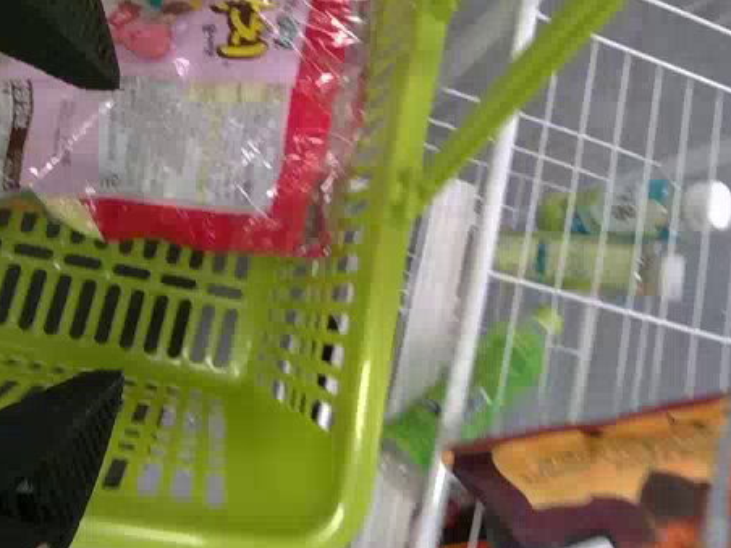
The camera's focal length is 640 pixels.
> How far from the point at [709, 498] is the point at [464, 333], in cm? Format: JSON
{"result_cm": 13.8}
> I want to know how far the point at [709, 498] is from the camera. Report lengths in cm. Format: JSON
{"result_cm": 29.9}
> Distance of the point at [464, 333] from the lens, in cm? Format: JSON
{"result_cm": 35.8}
> Is the point at [29, 437] less than 20 centimeters from the camera? Format: JSON
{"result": true}
> Give me the range from the camera to the point at [604, 432]. Report lengths in cm. Format: JSON
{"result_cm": 30.4}
> How far from the camera would you say the point at [712, 443] is, in cm? Format: JSON
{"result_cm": 30.6}
> So how far away from us is the point at [68, 480] in this picture, in cm? Format: JSON
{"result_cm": 13.6}
> How far off is the point at [657, 240] from whoever took this picture, in cm? Format: JSON
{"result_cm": 54.1}
